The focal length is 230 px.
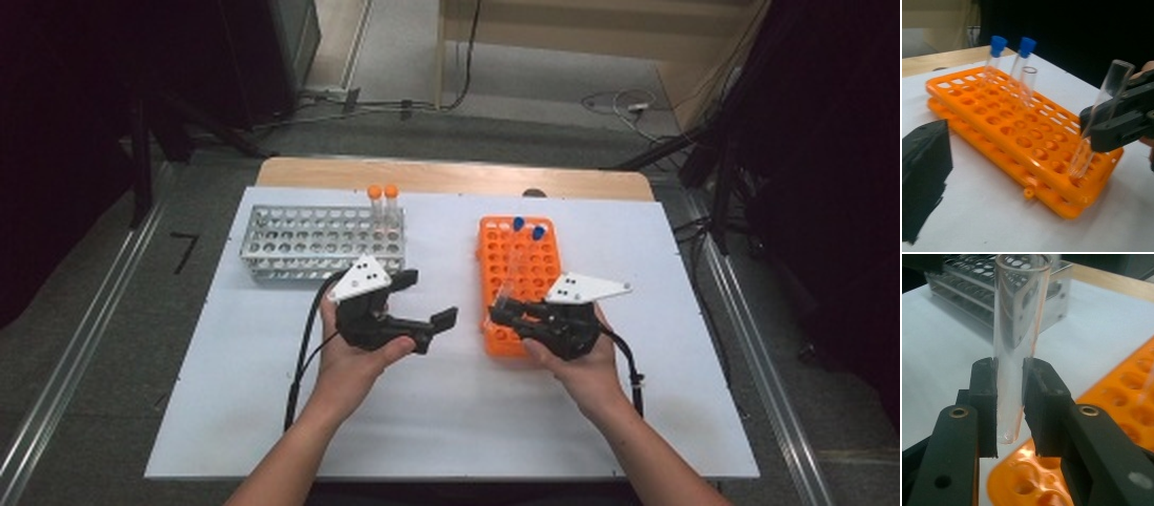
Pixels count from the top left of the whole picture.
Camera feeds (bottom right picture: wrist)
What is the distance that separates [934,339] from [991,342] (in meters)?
0.088

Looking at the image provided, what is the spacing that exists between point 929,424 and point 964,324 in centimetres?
17.8

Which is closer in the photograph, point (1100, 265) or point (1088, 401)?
point (1088, 401)

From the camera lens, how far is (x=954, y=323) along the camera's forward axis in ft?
1.127

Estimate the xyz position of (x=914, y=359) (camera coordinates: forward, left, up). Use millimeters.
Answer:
(287, 152, 28)

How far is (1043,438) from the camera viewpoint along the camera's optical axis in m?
0.083

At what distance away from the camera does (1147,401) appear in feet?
0.569

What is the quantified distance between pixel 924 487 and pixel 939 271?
16.8 centimetres

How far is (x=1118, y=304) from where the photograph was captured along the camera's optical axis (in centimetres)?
36.1

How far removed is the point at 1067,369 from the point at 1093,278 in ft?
0.952

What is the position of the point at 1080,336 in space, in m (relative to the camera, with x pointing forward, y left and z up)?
(0.310, -0.067, 0.057)

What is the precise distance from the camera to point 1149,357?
205mm

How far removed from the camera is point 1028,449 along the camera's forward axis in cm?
14.8

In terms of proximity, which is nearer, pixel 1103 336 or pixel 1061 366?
pixel 1061 366

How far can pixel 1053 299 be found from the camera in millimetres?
302

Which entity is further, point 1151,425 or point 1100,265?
point 1100,265

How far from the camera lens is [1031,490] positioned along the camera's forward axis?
0.432ft
